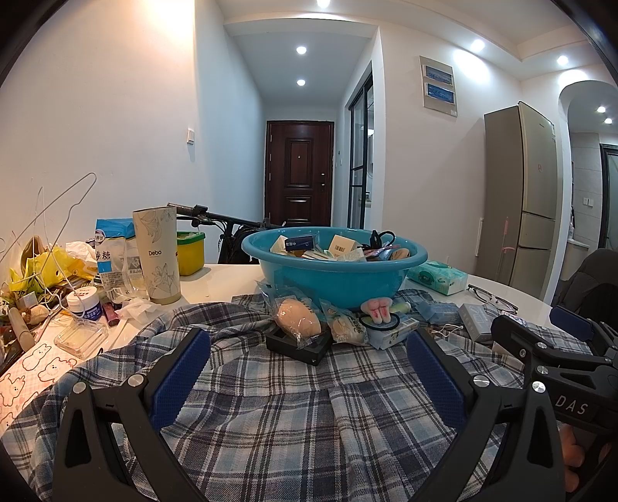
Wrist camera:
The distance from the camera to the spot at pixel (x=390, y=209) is 1.56 meters.
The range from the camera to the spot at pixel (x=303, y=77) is 2.40 meters.
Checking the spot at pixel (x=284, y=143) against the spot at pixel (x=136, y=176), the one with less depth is the spot at pixel (x=136, y=176).
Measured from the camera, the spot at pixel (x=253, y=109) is 2.64 meters away.
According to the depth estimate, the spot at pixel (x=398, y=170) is 1.48 meters from the camera.
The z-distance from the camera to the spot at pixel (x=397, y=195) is 1.53 meters.
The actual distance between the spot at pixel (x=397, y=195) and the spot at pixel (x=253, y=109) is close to 2.34 meters.
